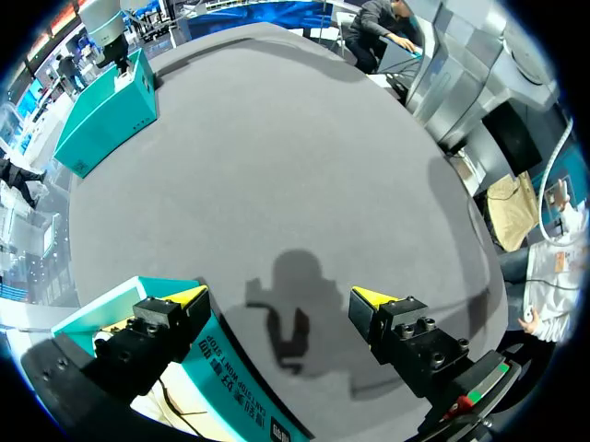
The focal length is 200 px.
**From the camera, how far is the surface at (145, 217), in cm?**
I'd say 28.7 cm.

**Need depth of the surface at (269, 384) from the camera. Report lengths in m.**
Somewhere near 0.220 m.

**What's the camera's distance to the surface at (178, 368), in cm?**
10.8 cm, roughly.

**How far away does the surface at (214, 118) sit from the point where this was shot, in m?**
Looks like 0.359 m.

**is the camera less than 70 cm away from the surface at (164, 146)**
yes

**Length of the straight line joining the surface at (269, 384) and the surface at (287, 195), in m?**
Just about 0.307 m.

